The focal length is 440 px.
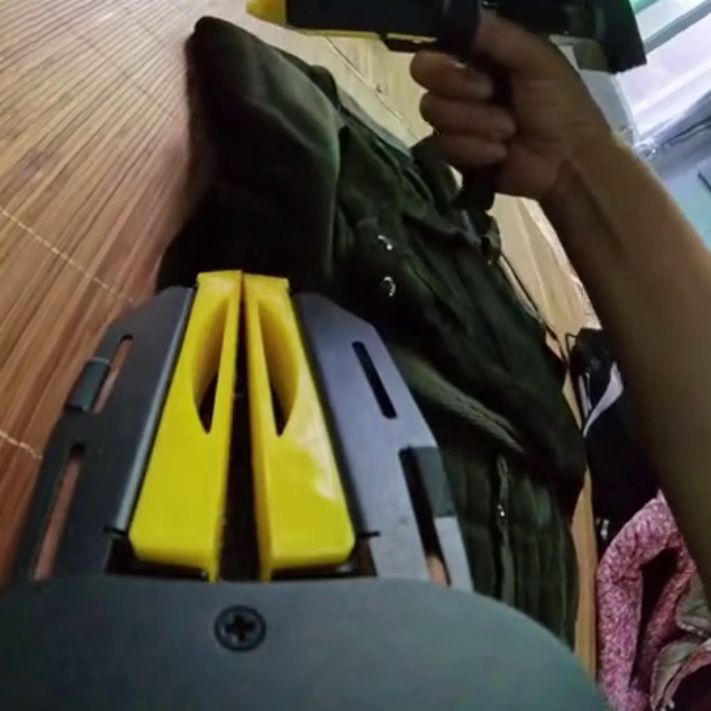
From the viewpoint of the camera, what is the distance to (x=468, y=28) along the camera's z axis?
0.161 m

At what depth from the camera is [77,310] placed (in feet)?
0.384

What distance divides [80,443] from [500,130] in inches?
8.62

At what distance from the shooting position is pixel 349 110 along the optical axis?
1.005 feet

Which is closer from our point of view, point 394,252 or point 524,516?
point 394,252

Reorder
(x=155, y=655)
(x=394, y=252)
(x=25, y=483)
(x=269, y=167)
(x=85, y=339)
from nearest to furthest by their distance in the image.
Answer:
(x=155, y=655) → (x=25, y=483) → (x=85, y=339) → (x=269, y=167) → (x=394, y=252)

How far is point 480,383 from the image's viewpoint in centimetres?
31.3

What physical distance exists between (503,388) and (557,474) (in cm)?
15.5

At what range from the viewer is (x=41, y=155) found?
4.49 inches

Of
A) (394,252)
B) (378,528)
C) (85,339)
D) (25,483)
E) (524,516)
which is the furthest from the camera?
(524,516)

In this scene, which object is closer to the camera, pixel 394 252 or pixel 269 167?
pixel 269 167

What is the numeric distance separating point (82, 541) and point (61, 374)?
0.233ft

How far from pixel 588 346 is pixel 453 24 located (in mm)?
855

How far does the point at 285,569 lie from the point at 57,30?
0.215 m

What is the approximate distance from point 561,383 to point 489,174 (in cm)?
41.3

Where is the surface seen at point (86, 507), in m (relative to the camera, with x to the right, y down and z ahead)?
(-0.041, 0.026, 0.060)

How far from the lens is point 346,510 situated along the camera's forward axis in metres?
0.073

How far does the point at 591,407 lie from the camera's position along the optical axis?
81.2cm

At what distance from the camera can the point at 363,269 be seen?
0.224 meters

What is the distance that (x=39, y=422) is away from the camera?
0.326 feet

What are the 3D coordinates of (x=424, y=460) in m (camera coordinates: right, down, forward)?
(0.013, 0.019, 0.083)

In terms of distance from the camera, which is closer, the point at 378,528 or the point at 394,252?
the point at 378,528

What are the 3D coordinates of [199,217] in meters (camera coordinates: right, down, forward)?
(-0.063, -0.056, 0.167)
